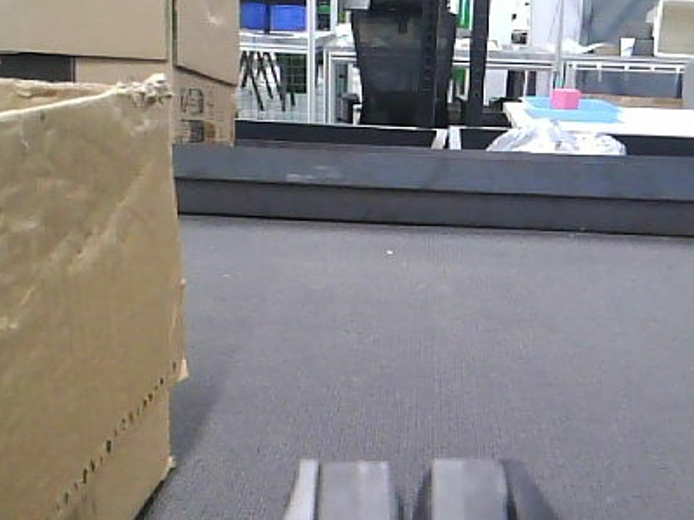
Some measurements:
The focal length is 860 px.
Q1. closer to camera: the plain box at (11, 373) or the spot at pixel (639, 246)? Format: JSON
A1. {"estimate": "plain box at (11, 373)"}

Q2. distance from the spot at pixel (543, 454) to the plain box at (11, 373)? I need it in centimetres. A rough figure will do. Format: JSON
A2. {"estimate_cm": 30}

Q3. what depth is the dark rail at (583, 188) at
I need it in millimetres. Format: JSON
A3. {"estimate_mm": 959}

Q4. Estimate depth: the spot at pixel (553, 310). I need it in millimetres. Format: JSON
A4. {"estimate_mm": 696}

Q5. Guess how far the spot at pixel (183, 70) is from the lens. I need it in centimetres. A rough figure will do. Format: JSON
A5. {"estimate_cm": 104}

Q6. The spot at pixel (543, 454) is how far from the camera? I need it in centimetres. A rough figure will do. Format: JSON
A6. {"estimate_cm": 47}

